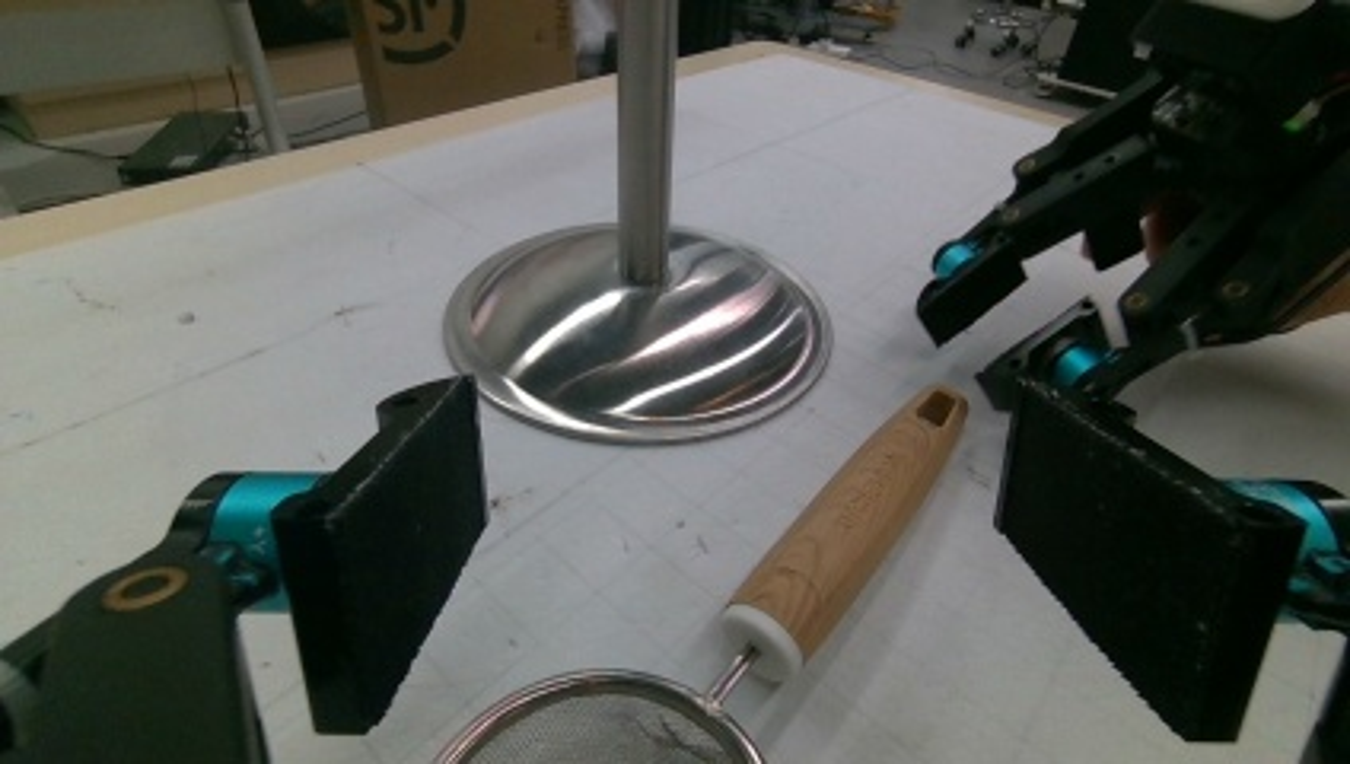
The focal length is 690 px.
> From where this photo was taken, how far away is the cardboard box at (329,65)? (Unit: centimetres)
228.1
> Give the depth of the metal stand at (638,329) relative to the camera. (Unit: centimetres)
25.1
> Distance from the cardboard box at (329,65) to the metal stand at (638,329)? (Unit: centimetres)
254.6
